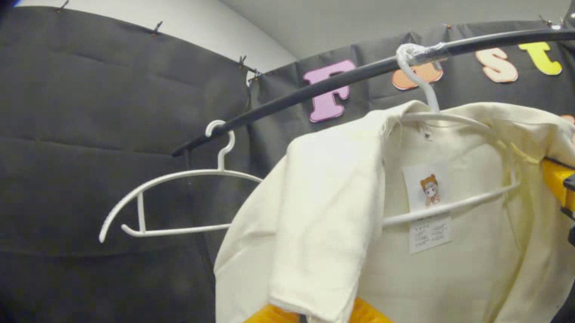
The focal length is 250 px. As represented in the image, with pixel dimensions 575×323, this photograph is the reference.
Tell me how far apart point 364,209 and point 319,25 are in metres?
2.71

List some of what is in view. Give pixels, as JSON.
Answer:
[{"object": "cream cotton shirt", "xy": [436, 282]}]

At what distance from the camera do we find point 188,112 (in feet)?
3.60

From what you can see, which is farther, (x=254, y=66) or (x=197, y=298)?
(x=254, y=66)

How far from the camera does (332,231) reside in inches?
4.95

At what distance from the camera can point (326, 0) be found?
1838 millimetres

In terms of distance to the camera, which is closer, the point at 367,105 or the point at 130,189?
the point at 130,189

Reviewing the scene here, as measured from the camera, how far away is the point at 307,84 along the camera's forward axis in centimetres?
126.9

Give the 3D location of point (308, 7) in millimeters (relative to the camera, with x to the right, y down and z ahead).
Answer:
(161, -1757, 1962)

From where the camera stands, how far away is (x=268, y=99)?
138.6 cm

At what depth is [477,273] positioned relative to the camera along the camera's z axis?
0.18 metres

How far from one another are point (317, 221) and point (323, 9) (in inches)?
101.27

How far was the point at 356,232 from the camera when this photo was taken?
123 millimetres

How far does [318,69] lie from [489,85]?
0.90 metres

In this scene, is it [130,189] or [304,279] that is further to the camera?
[130,189]

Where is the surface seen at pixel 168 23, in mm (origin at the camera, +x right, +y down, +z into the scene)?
(-864, -1078, 1282)

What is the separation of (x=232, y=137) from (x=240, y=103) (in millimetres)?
1028

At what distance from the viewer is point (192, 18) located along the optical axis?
1.49 metres
